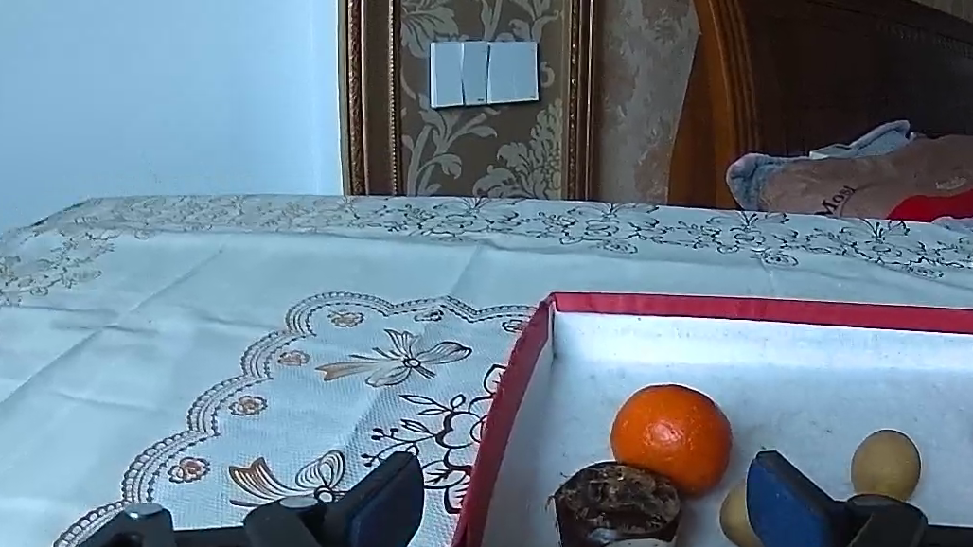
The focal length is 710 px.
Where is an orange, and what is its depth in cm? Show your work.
Pixel: (675, 432)
Edges: (621, 407), (728, 460)
Apparent span = sqrt((728 - 621)**2 + (460 - 407)**2) = 119 px
Actual span ~ 4.2 cm
Distance from the camera = focal length * actual span / apparent span = 710 * 4.2 / 119 = 25.1 cm
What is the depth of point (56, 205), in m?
0.742
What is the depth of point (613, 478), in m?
0.227
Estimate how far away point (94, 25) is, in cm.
69.0
